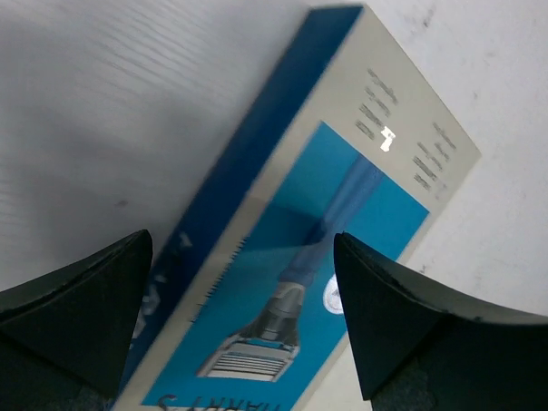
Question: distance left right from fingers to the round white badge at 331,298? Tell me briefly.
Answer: Taken left-right from the claw, the round white badge at 331,298 is located 42 millimetres right.

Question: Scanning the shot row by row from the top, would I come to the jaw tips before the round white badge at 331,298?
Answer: Yes.

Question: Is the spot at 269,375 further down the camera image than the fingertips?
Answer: Yes.

